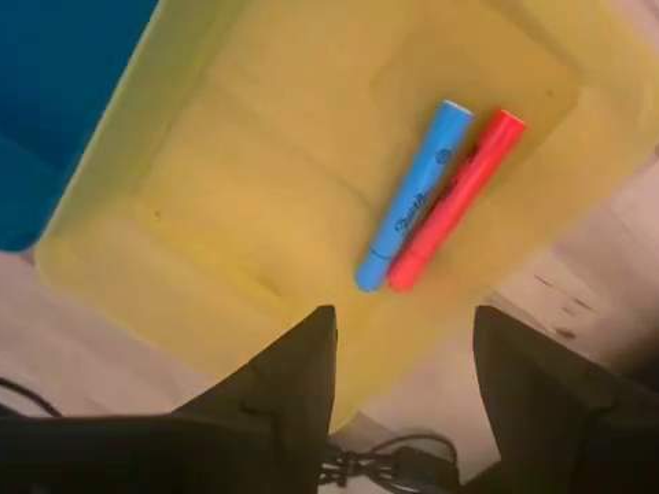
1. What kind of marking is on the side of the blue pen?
Black printed lettering
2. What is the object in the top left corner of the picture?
It is part of a blue plastic container, cut off by the edge of the picture.
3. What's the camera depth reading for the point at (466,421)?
33.4 cm
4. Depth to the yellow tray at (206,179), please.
27.2 cm
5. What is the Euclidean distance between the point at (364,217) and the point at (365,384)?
10.3 cm
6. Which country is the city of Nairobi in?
Nairobi is in Kenya.
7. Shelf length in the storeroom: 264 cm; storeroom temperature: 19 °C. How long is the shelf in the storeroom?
The shelf in the storeroom is 264 cm long.
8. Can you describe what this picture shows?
Two markers, one blue and one red, lie side by side in a yellow tray on a pale wooden surface, with dark gripper fingers at the bottom of the view.
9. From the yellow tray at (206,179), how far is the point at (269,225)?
4.6 cm
